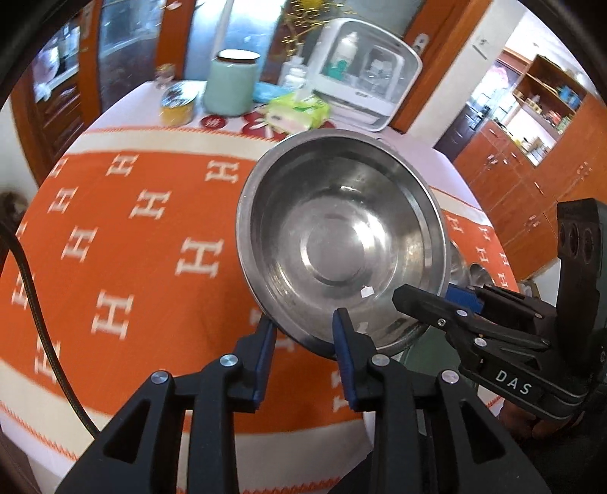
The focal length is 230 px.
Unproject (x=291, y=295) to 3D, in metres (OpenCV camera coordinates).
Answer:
(-0.007, 0.025, 0.153)

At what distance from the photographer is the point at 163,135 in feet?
1.060

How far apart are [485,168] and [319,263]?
2.330 m

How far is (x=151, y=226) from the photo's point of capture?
23.8 centimetres

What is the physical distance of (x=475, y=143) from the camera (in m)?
1.609

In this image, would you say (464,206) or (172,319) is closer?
(172,319)

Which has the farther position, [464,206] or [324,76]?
[464,206]

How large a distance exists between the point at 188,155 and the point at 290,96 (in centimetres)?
24.8

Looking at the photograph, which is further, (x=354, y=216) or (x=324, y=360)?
(x=324, y=360)

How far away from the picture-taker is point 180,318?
0.665ft

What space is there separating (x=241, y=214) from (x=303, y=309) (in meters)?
0.074

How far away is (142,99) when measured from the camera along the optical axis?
1.220 feet

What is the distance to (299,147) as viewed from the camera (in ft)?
0.460

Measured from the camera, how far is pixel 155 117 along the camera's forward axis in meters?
0.345

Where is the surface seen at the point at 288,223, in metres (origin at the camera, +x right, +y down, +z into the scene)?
(-0.009, -0.025, 0.165)

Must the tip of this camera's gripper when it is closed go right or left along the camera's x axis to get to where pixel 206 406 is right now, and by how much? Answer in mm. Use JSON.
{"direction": "left", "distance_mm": 28}

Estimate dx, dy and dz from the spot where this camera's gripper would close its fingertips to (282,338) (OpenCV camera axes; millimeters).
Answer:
(-20, 47, 97)

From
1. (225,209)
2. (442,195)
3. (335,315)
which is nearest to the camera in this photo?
(335,315)

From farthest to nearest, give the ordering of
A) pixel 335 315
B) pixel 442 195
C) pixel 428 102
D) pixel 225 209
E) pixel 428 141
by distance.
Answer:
pixel 428 141 > pixel 428 102 > pixel 442 195 > pixel 225 209 > pixel 335 315

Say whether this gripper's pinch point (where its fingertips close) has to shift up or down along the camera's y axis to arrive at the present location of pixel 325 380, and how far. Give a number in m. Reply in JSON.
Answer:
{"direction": "down", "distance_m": 0.091}

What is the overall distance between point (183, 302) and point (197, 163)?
0.718ft

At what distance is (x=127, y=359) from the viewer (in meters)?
0.161

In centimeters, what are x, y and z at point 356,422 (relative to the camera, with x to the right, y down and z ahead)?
(5.8, 17.7, 20.1)

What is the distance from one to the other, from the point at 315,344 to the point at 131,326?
0.188m

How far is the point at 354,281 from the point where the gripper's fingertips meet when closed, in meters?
0.065

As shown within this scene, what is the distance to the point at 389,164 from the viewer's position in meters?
0.166

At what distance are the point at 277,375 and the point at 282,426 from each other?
54 millimetres
